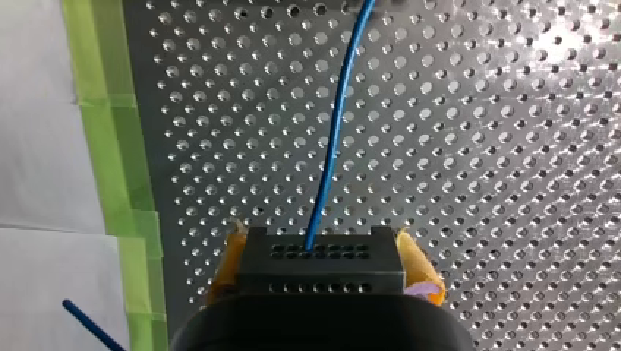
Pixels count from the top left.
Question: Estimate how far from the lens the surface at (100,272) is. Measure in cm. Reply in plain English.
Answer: From the look of it, the surface at (100,272) is 42.4 centimetres from the camera.

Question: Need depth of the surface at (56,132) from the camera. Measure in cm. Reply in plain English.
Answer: The depth of the surface at (56,132) is 38.2 centimetres.

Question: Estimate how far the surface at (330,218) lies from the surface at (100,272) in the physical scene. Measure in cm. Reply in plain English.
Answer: Measured in 3D, the distance from the surface at (100,272) to the surface at (330,218) is 22.9 centimetres.

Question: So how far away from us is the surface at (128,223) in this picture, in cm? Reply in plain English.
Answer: From the viewpoint of this photo, the surface at (128,223) is 40.1 centimetres away.

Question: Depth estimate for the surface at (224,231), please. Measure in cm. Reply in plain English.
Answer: The surface at (224,231) has a depth from the camera of 39.4 centimetres.

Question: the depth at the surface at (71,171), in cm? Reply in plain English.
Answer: From the viewpoint of this photo, the surface at (71,171) is 39.2 centimetres away.

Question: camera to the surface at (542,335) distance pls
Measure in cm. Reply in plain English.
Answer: The surface at (542,335) has a depth from the camera of 39.3 centimetres.

